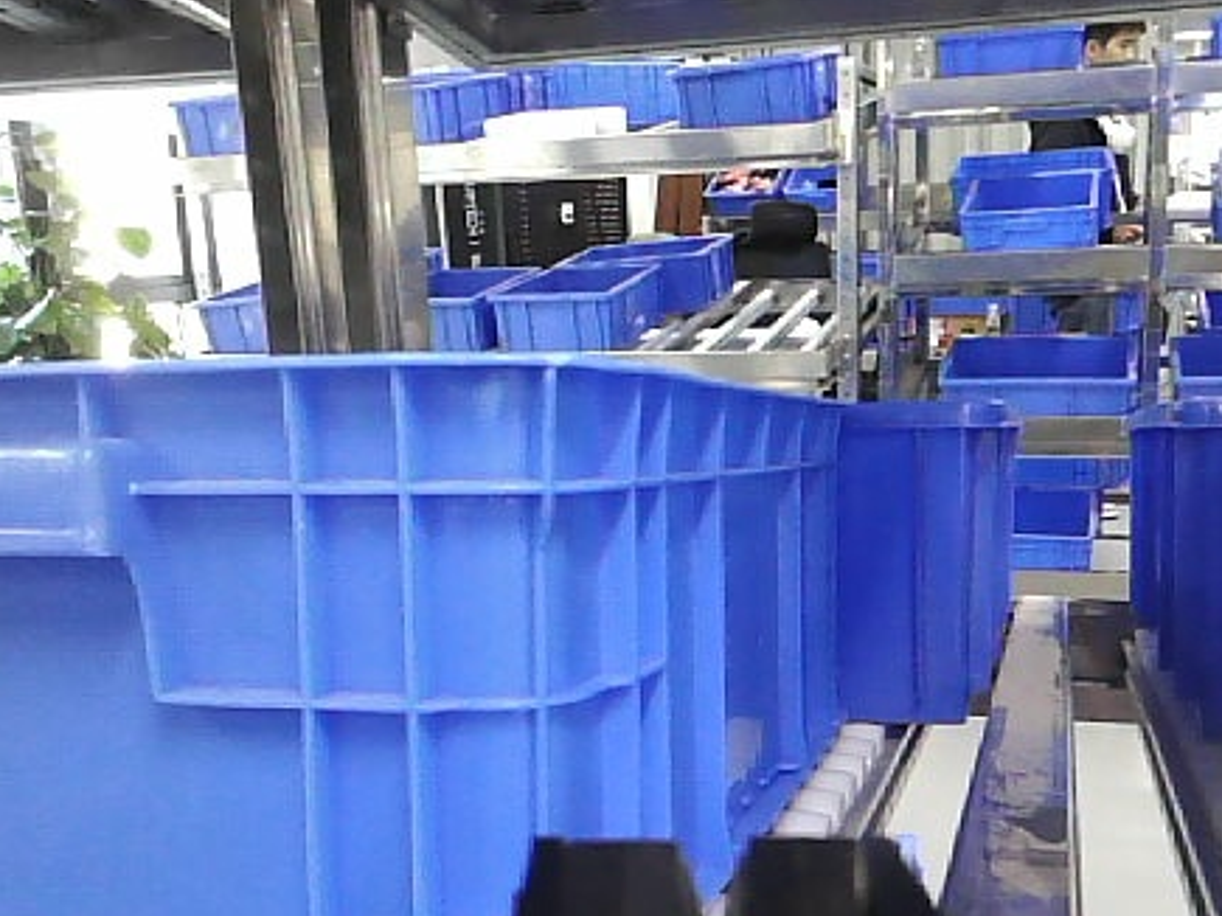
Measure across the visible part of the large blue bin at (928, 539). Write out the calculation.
Physical size ≈ 17.0 cm
Opposite edges: (928, 403), (928, 720)
Size in pixels = 720 - 403 = 317 px
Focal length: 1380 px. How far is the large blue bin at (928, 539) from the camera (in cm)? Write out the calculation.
Depth = focal length × physical size / size in pixels = 1380 × 17.0 / 317 = 74.0 cm
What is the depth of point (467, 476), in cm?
32.6
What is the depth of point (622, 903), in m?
0.10
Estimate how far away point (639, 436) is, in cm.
37.2
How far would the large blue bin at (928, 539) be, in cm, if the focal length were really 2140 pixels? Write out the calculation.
Depth = focal length × physical size / size in pixels = 2140 × 17.0 / 317 = 114.8 cm
